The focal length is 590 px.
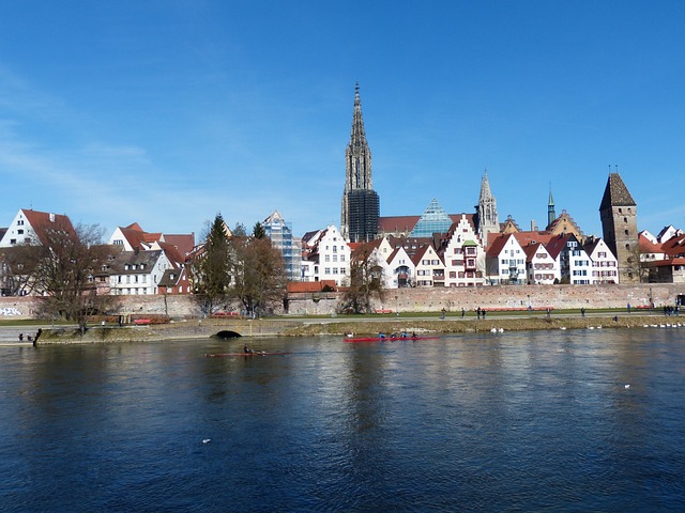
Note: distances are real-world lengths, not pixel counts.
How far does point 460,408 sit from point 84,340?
1850 inches

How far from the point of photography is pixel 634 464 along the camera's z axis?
1978 cm

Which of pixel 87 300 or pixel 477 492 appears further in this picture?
pixel 87 300

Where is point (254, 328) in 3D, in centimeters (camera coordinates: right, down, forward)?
(-983, 804, 6569)

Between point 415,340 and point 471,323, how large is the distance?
11538 millimetres

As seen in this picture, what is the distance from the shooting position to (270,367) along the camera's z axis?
41.5 metres

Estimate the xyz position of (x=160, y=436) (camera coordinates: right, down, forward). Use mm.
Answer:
(-7438, 7351, 24047)

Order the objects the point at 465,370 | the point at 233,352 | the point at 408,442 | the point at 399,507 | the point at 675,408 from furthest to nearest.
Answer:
the point at 233,352 > the point at 465,370 > the point at 675,408 > the point at 408,442 > the point at 399,507

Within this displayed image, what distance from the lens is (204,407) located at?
28.9m

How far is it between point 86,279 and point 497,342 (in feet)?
169

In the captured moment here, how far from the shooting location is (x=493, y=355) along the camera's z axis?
4509 centimetres

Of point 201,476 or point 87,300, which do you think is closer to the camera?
point 201,476

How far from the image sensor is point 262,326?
216 feet

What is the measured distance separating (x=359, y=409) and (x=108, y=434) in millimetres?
11026

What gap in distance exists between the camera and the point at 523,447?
21719 millimetres

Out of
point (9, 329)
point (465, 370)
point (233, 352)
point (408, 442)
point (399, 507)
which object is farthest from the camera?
point (9, 329)

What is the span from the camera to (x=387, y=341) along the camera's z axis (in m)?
58.7

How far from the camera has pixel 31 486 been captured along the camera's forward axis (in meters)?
18.7

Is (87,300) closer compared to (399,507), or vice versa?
(399,507)

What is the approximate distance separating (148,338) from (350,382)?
117 feet

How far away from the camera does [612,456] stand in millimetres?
20594

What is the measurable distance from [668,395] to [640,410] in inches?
160

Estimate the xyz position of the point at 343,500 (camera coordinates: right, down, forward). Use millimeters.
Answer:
(15, 7047, 17000)
